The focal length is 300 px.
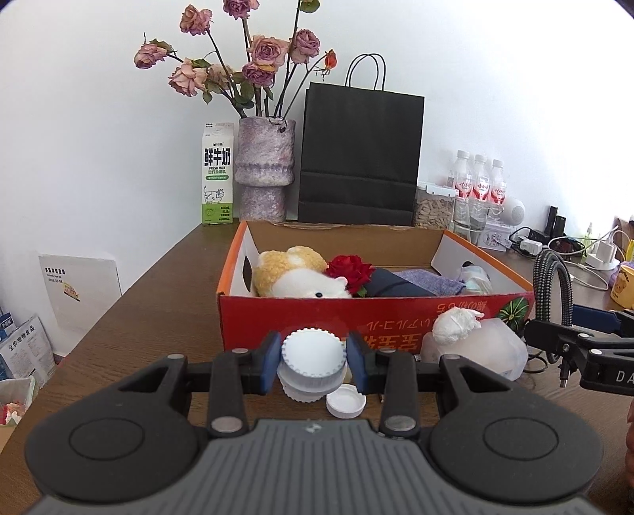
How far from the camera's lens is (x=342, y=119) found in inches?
22.43

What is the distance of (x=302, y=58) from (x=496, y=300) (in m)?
0.517

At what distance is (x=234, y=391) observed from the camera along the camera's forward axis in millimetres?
73

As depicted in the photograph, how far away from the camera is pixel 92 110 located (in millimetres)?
602

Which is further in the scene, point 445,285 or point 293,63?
point 293,63

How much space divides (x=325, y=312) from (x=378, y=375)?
13.1 centimetres

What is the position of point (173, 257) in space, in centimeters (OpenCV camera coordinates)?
(-23.7, -1.3, 46.0)

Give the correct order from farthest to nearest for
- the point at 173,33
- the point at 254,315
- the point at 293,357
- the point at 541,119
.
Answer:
the point at 541,119, the point at 173,33, the point at 254,315, the point at 293,357

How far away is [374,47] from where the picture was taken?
584 millimetres

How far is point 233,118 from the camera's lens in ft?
2.136

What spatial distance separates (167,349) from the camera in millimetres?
253

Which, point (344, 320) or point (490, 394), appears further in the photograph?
point (344, 320)

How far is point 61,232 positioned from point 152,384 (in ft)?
3.486

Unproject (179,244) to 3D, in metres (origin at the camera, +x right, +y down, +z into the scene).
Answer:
(-0.255, -0.039, 0.519)

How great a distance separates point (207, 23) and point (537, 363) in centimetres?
75.6

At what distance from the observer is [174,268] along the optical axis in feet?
1.389

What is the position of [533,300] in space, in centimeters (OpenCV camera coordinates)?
(24.7, 4.0, 26.6)

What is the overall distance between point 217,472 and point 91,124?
976 mm

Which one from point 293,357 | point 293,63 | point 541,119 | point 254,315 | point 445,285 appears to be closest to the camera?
point 293,357

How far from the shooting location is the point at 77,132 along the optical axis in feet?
2.035

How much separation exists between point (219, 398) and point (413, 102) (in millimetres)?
651

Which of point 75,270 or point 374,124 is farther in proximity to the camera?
point 75,270

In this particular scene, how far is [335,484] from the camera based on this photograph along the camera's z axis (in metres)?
0.042
